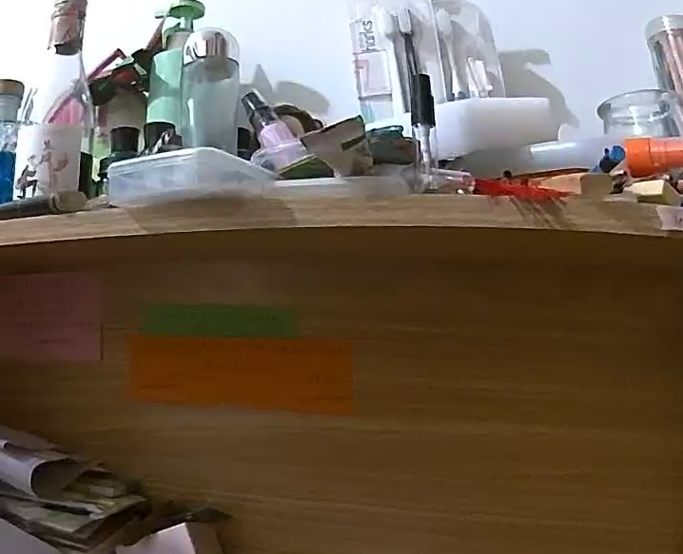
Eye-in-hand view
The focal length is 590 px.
Query: Give me the depth of point (511, 65). In inches, please.
Result: 19.2 inches.
Query: Determine the distance from point (437, 329) to point (465, 544). In inches, please.
Result: 7.3 inches.
Query: Depth of point (465, 544) from the viewer? In inches, please.
Result: 18.0 inches.
Query: Tell me the distance between the camera and point (511, 88). In inches, please.
Result: 19.1 inches.
